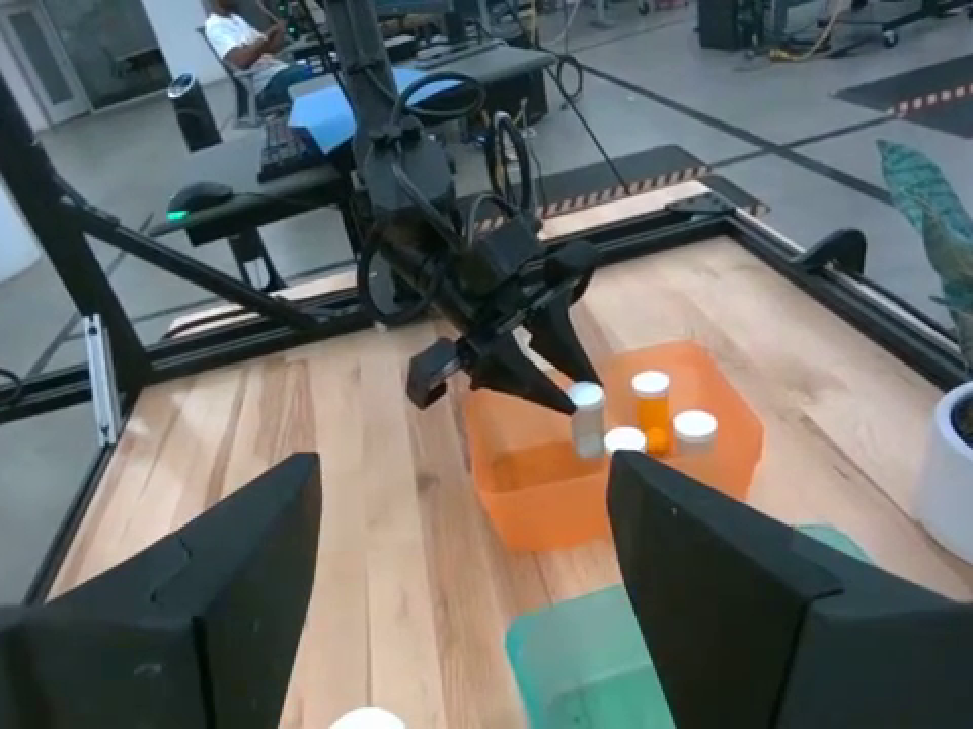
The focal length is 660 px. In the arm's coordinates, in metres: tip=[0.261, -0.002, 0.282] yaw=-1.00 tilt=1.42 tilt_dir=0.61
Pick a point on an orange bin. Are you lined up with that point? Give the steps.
Orange bin: at (544, 489)
Going straight down, the gripper lands: below the picture
Gap right in the picture ≈ 0.026 m
Gap up in the picture ≈ 0.257 m
Picture right, in the arm's axes = (cos(yaw), sin(yaw)) = (cos(-1.00), sin(-1.00)) = (0.540, -0.841)
Picture up, in the arm's axes = (-sin(yaw), cos(yaw)) = (0.841, 0.540)
Move = gap right × picture right + gap up × picture up = 0.026 × (0.540, -0.841) + 0.257 × (0.841, 0.540) = (0.230, 0.117) m
Target = tip + move = (0.261, -0.002) + (0.230, 0.117) = (0.491, 0.115) m
Distance to move = √(0.230² + 0.117²) = 0.258 m
Lined up (within 0.02 m)? 0.258 ≥ 0.02, so no
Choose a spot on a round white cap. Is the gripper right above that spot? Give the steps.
Round white cap: at (692, 424)
Going straight down, the gripper lands: below the picture
Gap right in the picture ≈ 0.131 m
Gap up in the picture ≈ 0.277 m
Picture right, in the arm's axes = (cos(yaw), sin(yaw)) = (cos(-1.00), sin(-1.00)) = (0.540, -0.841)
Picture up, in the arm's axes = (-sin(yaw), cos(yaw)) = (0.841, 0.540)
Move = gap right × picture right + gap up × picture up = 0.131 × (0.540, -0.841) + 0.277 × (0.841, 0.540) = (0.304, 0.039) m
Target = tip + move = (0.261, -0.002) + (0.304, 0.039) = (0.565, 0.037) m
Distance to move = √(0.304² + 0.039²) = 0.306 m
Lined up (within 0.02 m)? 0.306 ≥ 0.02, so no
